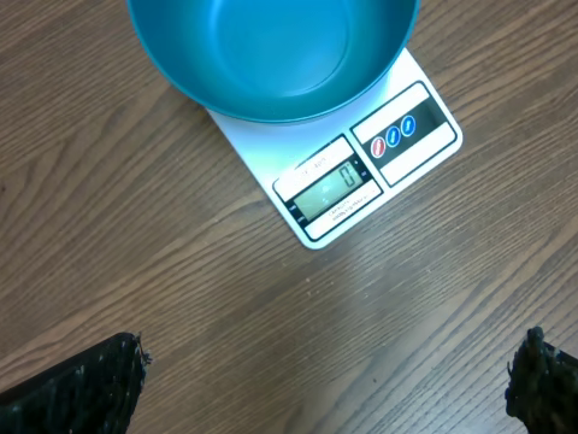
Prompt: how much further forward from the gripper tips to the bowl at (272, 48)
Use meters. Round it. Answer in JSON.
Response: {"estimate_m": 0.25}

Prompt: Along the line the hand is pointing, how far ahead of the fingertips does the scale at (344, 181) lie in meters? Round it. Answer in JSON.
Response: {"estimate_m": 0.21}

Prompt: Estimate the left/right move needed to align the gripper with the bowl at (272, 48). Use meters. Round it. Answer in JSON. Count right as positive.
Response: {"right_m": -0.05}

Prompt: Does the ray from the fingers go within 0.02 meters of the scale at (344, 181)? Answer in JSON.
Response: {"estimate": false}

